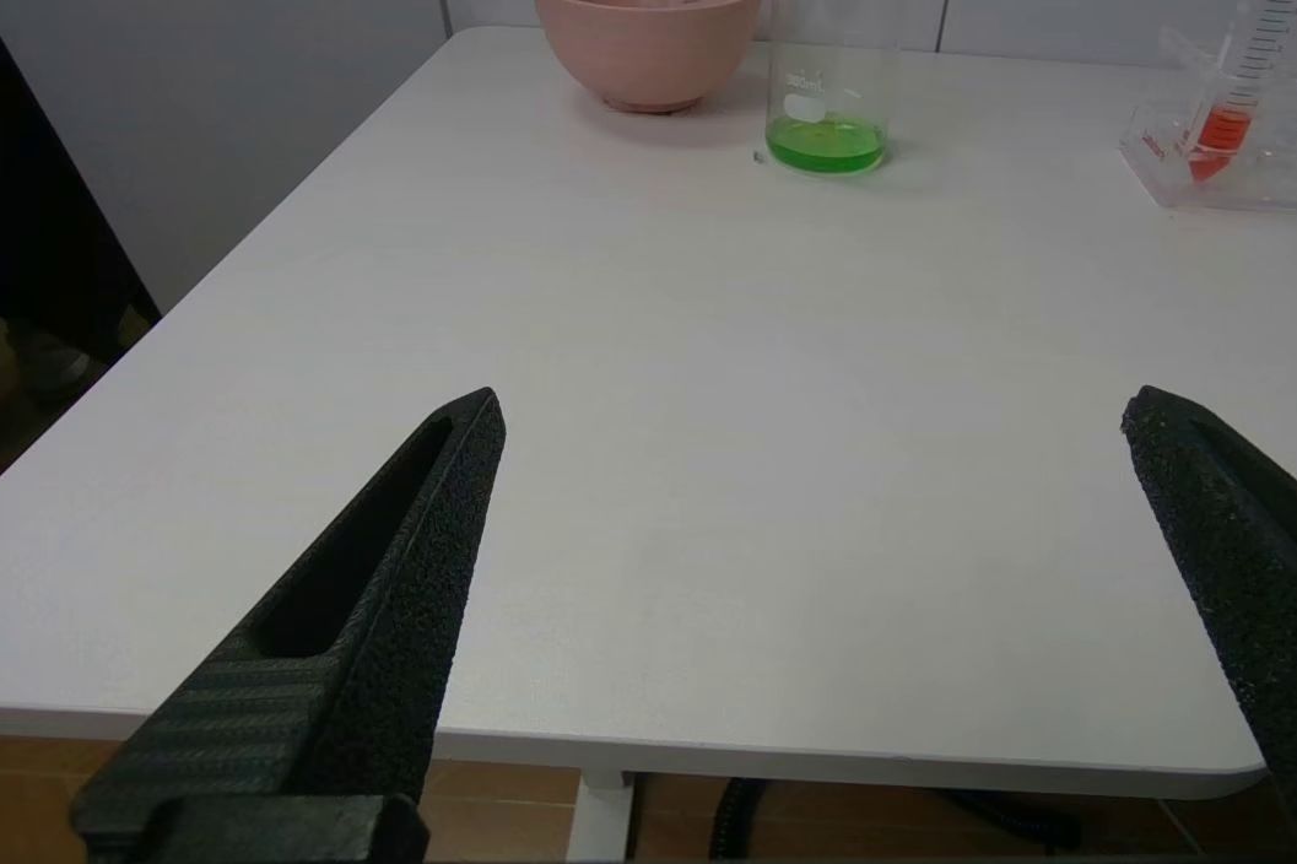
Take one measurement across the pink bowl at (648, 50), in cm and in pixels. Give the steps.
True size ≈ 11.8 cm
Edge pixels: (557, 56), (742, 56)
Apparent size = 742 - 557 = 185 px
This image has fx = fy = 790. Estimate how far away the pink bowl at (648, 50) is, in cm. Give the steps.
Depth = focal length * true size / apparent size = 790 * 11.8 / 185 = 50.4 cm
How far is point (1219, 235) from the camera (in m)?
0.438
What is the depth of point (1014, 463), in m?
0.304
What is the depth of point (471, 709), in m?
0.223
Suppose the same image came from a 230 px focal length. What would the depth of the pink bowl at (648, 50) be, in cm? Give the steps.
Depth = focal length * true size / apparent size = 230 * 11.8 / 185 = 14.7 cm
